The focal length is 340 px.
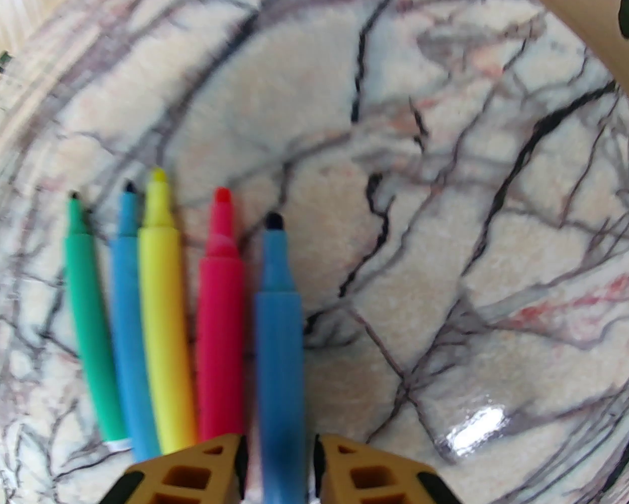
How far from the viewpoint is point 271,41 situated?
0.13 m

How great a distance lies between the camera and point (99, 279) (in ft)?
0.42

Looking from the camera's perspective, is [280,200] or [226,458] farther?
[280,200]

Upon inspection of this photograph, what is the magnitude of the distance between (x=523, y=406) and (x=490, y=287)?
4.7 cm

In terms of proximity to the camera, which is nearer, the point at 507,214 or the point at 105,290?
the point at 507,214

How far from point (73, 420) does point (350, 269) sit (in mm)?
159

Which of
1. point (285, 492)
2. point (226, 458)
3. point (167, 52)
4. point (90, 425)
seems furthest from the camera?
point (167, 52)

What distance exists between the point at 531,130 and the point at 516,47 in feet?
0.15

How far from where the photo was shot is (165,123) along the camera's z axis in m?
0.13

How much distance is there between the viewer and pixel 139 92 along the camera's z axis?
0.461 ft

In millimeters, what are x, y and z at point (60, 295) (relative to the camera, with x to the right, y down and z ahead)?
(-127, 22, 133)

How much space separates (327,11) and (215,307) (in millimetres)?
138

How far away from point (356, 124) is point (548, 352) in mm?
111

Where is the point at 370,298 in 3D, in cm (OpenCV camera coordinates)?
(1.8, 1.5, 10.9)

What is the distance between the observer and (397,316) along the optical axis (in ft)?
0.35

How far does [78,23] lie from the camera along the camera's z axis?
17.4cm

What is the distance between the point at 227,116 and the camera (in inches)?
5.03

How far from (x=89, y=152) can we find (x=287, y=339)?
141 millimetres

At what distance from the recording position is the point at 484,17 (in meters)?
0.11

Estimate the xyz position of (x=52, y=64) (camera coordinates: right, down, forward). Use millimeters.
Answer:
(-204, -154, 171)

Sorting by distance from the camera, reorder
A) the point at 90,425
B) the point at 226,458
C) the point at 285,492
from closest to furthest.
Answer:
the point at 226,458 → the point at 285,492 → the point at 90,425

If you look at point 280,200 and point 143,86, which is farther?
point 143,86

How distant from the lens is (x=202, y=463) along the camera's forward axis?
0.209 ft
